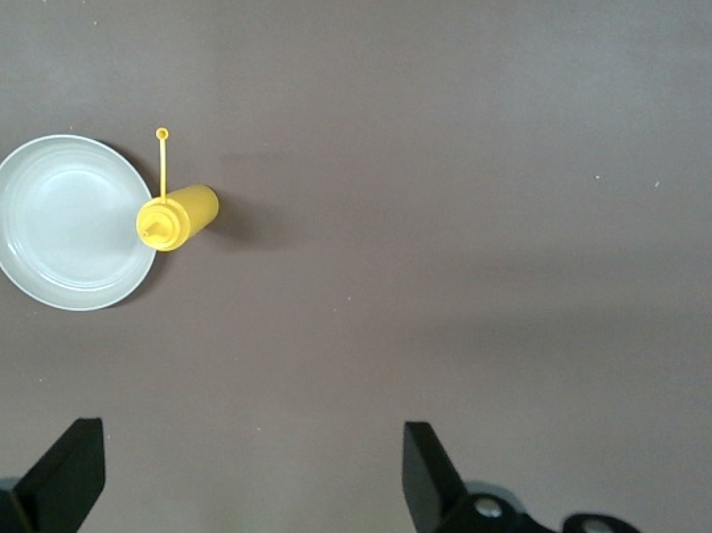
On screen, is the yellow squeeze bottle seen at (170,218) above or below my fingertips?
Above
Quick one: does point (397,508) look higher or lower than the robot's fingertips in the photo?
Lower
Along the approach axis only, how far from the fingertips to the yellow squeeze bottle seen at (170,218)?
Approximately 27.5cm
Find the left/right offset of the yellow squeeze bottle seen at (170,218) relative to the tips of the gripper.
Left 8.9cm
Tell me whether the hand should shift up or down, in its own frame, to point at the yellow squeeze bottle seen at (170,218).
Up
